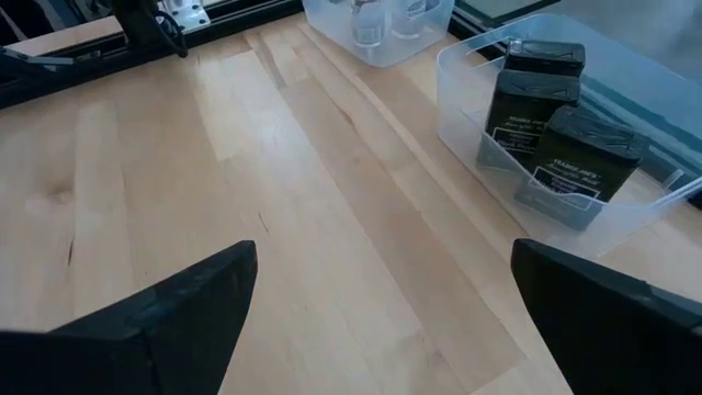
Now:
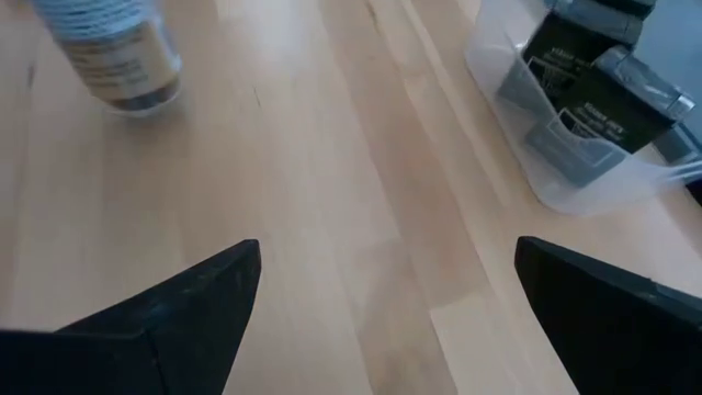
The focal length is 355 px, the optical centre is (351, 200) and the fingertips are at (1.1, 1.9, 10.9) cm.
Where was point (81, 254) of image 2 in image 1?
out of view
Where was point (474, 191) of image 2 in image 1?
[482, 261]
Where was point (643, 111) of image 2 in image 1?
[605, 157]
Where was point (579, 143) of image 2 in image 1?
[561, 195]
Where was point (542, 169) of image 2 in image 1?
[540, 222]
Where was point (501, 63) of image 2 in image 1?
[472, 133]
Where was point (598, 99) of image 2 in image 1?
[563, 154]
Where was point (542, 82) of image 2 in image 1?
[511, 146]
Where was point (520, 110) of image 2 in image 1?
[503, 171]
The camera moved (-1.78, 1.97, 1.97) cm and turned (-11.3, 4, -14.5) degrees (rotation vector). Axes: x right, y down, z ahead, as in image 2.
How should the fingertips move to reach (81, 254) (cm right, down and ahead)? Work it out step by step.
Match in image 1: out of view, so can't triangulate
Depth by eye ≈ 21.6 cm
Right of the camera ≈ -16.6 cm
Down from the camera ≈ 3.3 cm
From the fingertips = (right, down, depth) − fingertips = (-16.6, 3.3, 21.6) − (1.1, 1.9, 10.9) = (-17.7, 1.4, 10.7) cm
If I closed now, would that point be between the fingertips? no
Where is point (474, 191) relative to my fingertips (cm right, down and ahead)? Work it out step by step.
Match in image 1: (482, 261)
Lens distortion: small
With the camera's turn undone = (482, 261) rotated by (11.3, -4, 14.5) degrees = (442, 217)
Shift in x = 442 − 474 = -32 px
Pixels from centre = 442 − 351 = 91 px
Depth = (focal length × move right − pixels from centre × move ahead) / shift = (355 × (-1.78) − 91 × 1.97) / (-32) = (-631.9 − 179.27) / (-32) = -811.17 / (-32) = 25.3 cm
Right of the camera = (x − centre x) × depth / focal length = (474 − 351) × 25.3 / 355 = 8.8 cm
Down from the camera = (y − centre y) × depth / focal length = (191 − 200) × 25.3 / 355 = -0.6 cm
From the fingertips = (right, down, depth) − fingertips = (8.8, -0.6, 25.3) − (1.1, 1.9, 10.9) = (7.7, -2.5, 14.4) cm
If I closed now, would that point be between the fingertips? no
